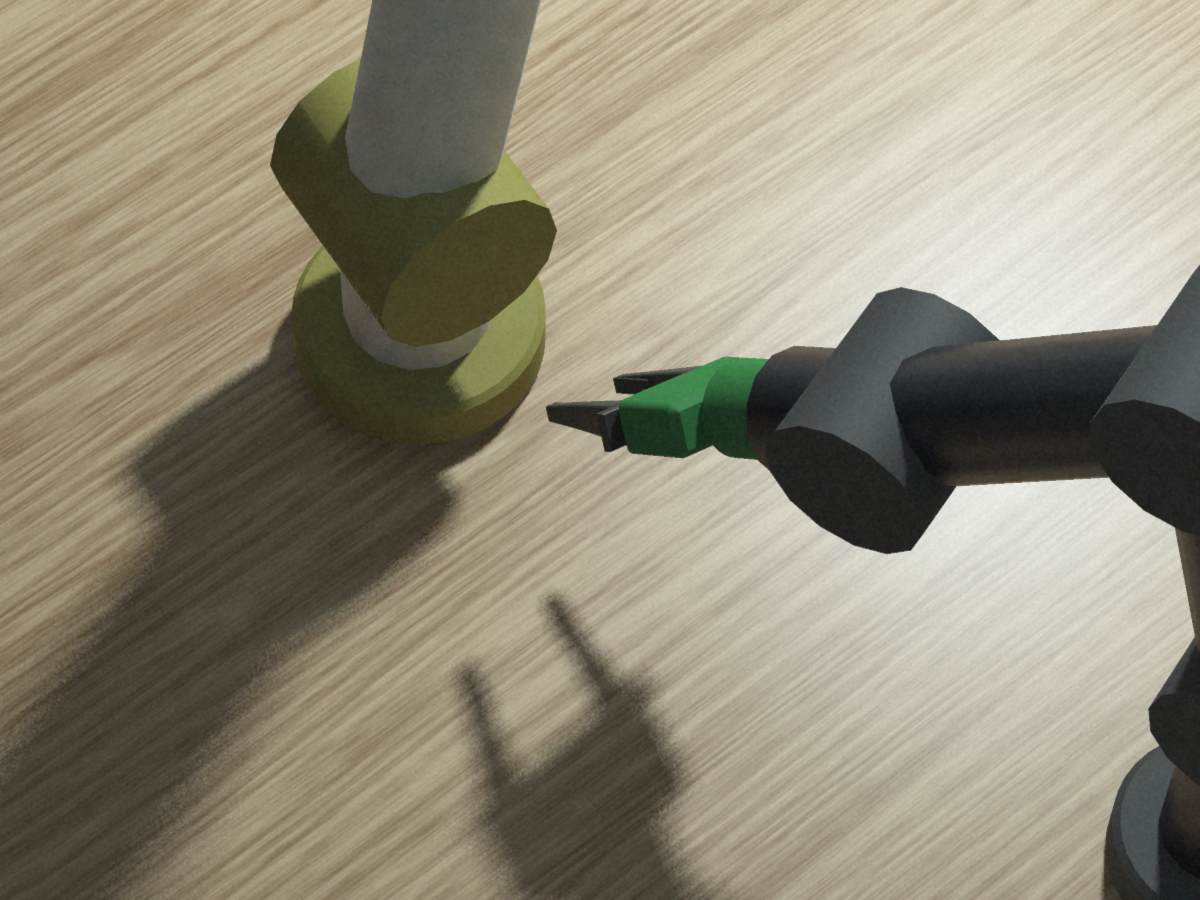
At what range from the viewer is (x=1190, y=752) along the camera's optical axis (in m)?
1.804

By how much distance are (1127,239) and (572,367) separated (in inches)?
13.31

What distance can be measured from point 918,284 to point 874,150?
0.099m

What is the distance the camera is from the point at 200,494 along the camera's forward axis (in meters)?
2.082

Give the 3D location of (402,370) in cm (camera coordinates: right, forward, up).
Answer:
(-11.1, 208.6, 4.5)

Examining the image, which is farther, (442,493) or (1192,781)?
(442,493)

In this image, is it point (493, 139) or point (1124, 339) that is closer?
point (1124, 339)

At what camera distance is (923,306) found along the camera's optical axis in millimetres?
1792

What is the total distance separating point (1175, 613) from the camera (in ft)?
6.725

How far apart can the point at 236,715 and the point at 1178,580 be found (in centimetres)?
52.4

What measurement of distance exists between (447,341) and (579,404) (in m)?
0.148

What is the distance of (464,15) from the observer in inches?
72.87

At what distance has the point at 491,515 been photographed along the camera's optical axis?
6.815 ft

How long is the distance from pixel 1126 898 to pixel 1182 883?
0.036 metres

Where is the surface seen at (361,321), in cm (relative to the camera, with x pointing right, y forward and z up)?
(-13.3, 206.9, 7.1)

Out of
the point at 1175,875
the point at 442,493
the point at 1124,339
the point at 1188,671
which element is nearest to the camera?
the point at 1124,339

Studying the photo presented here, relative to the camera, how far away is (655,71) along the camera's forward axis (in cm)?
224.3

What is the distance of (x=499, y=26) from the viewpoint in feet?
6.113

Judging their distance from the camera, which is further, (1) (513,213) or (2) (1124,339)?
(1) (513,213)

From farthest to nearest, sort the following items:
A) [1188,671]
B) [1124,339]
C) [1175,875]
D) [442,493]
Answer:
1. [442,493]
2. [1175,875]
3. [1188,671]
4. [1124,339]

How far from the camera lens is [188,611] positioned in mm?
2042

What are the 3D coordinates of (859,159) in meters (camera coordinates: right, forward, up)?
(0.154, 2.211, 0.173)

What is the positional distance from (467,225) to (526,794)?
1.001ft
